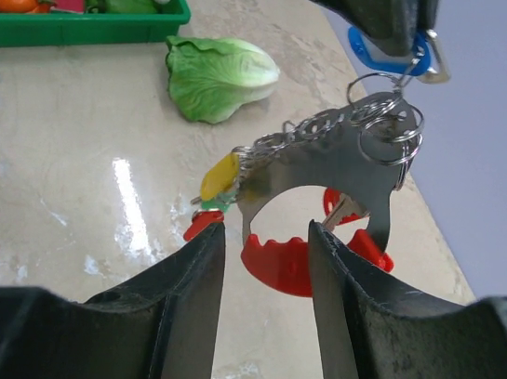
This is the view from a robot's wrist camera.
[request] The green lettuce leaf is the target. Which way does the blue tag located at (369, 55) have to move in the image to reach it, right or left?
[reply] left
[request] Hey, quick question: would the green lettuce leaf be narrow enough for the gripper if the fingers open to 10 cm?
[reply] no
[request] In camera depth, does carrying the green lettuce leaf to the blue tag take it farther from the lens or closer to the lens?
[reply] closer
